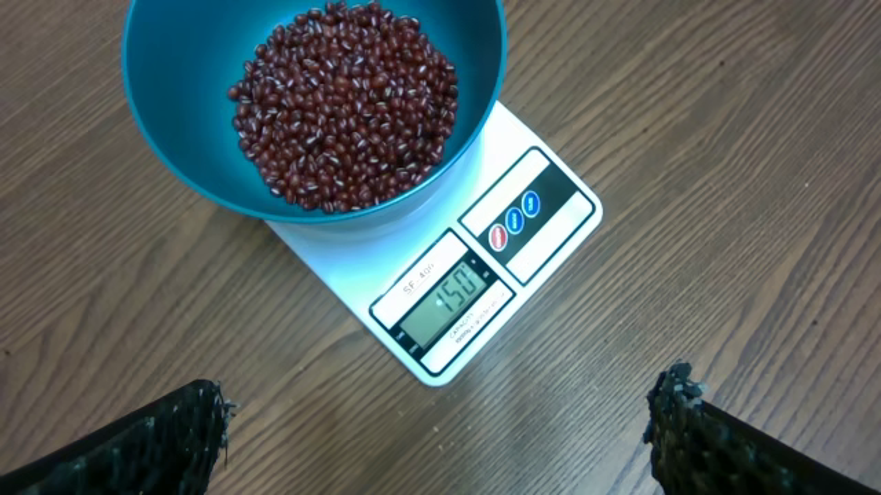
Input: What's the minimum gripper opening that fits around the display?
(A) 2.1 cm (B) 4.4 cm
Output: A
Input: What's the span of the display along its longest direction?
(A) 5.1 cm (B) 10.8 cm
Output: A
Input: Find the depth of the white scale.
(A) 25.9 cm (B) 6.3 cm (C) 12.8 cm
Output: A
